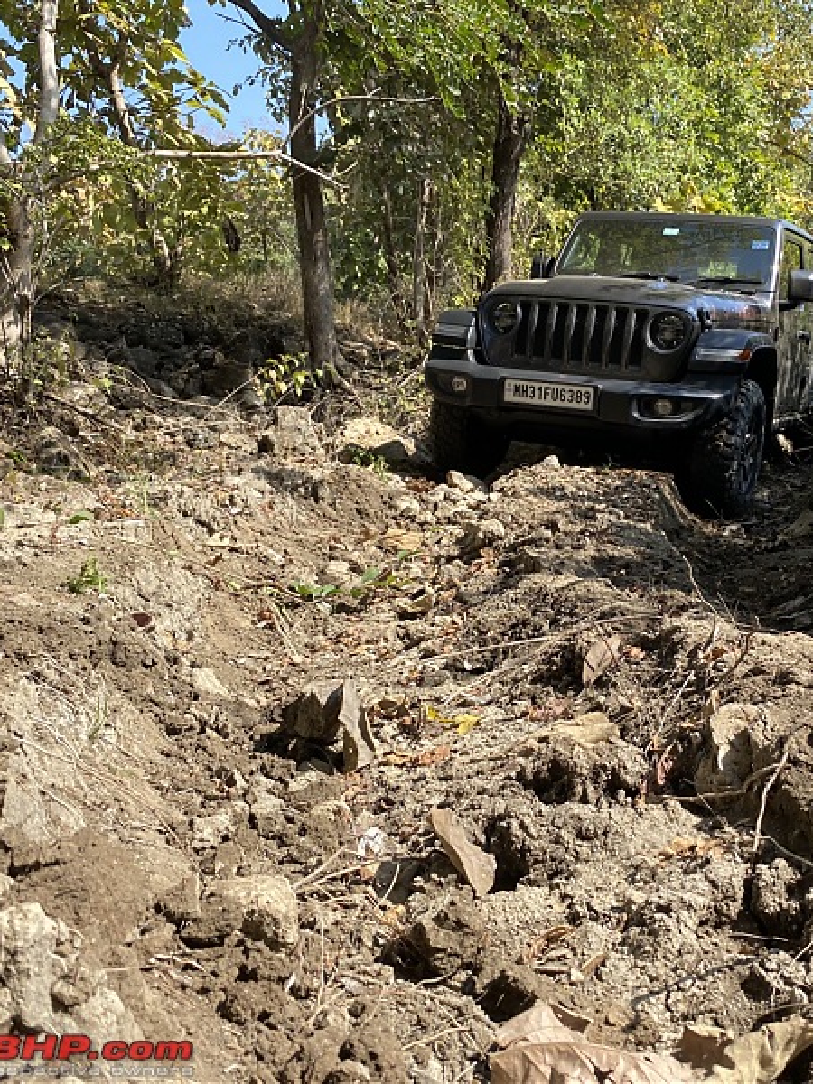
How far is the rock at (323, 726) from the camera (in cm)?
371.9
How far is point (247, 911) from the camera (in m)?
2.58
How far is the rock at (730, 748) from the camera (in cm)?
326.2
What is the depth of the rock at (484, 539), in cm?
581.6
